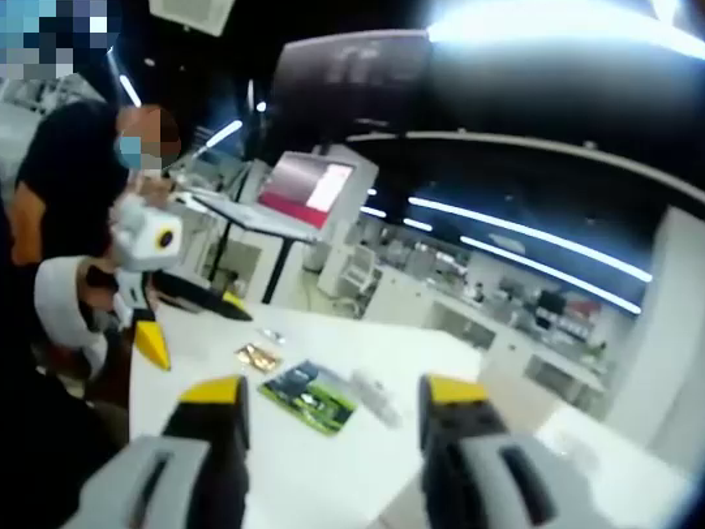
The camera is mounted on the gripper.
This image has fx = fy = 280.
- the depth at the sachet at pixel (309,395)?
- 34.0 cm
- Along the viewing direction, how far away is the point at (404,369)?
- 57.7 cm
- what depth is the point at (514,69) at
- 153.1 cm
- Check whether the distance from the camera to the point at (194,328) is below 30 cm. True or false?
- false
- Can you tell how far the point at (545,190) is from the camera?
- 296.3 cm
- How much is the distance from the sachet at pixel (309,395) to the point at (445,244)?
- 520.5 cm
